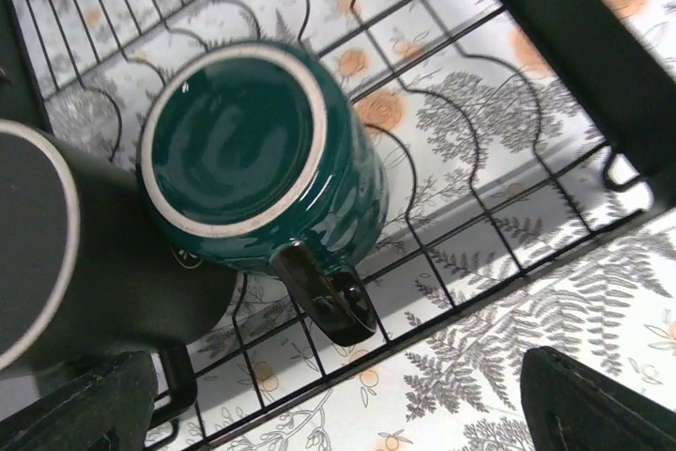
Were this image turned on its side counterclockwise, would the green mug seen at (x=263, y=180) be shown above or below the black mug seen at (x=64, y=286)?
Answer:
above
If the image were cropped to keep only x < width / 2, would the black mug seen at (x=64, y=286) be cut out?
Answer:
no
